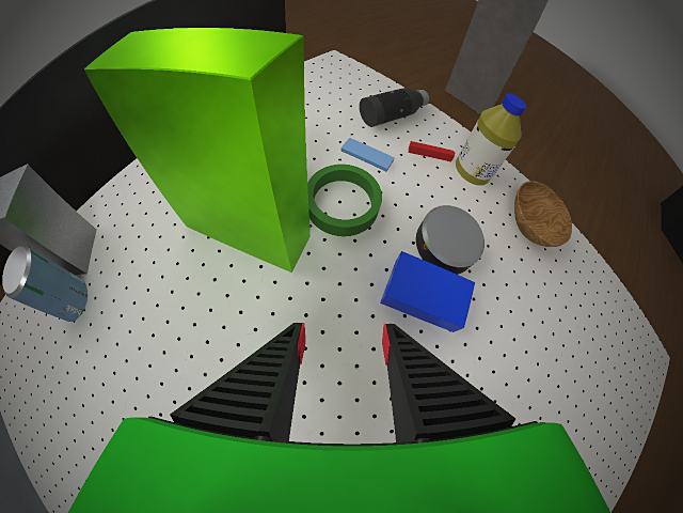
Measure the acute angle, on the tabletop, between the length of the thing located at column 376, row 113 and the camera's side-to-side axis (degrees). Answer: 31
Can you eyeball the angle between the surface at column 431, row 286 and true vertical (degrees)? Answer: 90
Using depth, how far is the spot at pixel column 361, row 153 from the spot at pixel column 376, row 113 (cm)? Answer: 7
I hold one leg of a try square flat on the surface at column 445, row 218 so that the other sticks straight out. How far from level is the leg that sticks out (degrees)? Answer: 90
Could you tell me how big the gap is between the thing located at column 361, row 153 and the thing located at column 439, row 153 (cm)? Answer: 3
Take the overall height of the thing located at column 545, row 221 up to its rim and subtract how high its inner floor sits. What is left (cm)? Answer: 4
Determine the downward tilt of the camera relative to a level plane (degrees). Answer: 67
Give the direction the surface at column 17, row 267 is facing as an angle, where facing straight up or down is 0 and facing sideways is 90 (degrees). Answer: 0
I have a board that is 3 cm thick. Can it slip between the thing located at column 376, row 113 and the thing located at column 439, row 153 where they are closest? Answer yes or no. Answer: Yes.
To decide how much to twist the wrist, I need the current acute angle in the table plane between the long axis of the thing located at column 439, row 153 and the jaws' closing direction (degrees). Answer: 7
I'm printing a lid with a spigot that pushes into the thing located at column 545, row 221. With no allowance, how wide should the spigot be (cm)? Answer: 10
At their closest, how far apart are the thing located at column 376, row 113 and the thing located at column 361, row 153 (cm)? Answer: 4
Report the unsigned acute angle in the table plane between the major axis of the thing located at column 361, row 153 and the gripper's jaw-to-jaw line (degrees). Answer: 28
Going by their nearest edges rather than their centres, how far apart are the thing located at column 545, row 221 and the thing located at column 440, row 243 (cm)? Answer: 7
